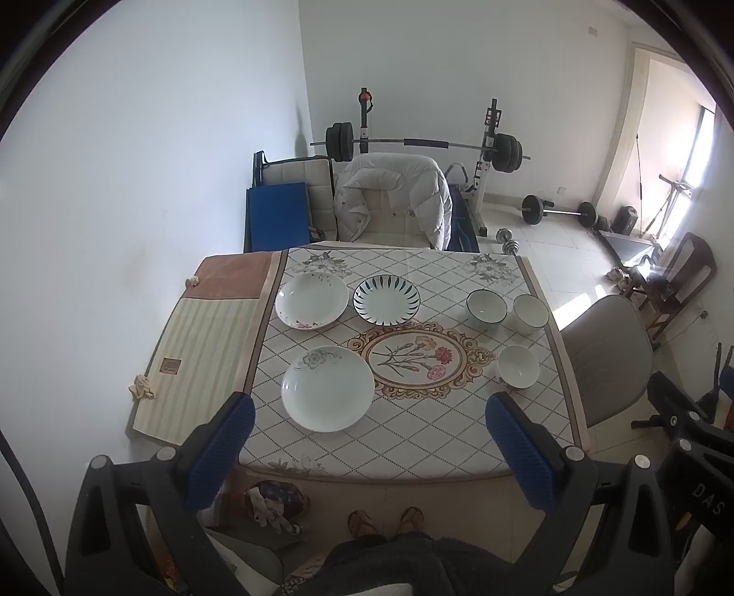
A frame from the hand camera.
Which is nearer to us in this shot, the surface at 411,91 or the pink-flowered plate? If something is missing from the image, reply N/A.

The pink-flowered plate.

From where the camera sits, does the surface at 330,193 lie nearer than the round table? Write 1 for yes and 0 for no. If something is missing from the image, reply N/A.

N/A

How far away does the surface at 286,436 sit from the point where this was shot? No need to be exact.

57 centimeters.

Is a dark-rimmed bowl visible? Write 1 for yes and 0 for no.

1

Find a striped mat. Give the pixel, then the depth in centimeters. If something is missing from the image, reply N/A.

202,349, 72 centimeters

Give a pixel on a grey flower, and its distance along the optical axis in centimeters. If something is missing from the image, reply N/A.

320,357, 69 centimeters

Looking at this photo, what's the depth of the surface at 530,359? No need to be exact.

63 centimeters.

